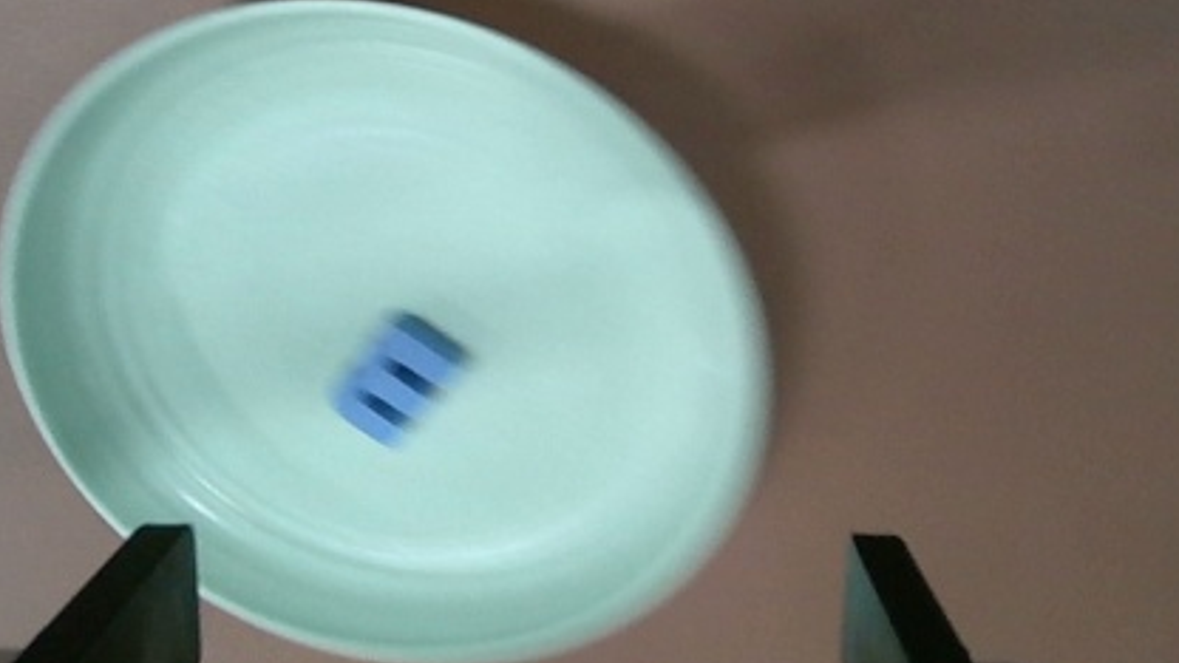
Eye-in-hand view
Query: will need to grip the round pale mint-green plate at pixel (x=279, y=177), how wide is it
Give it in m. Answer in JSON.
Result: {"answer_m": 0.200}
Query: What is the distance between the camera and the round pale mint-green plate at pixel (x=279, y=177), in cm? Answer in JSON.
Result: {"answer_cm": 28.6}
